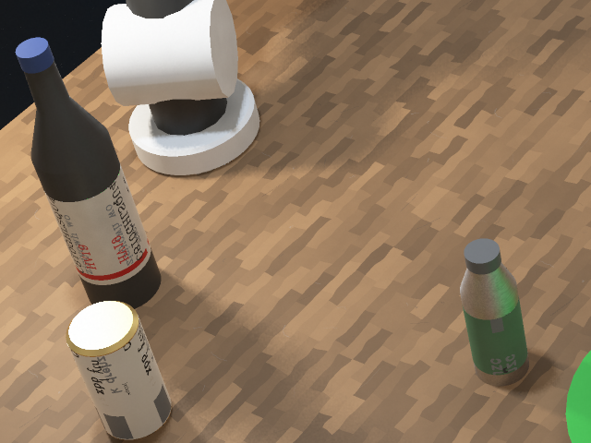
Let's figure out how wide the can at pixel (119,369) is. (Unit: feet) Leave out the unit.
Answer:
0.2
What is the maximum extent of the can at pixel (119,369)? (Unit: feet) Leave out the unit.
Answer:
0.4
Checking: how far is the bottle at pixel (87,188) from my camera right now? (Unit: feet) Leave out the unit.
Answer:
4.9
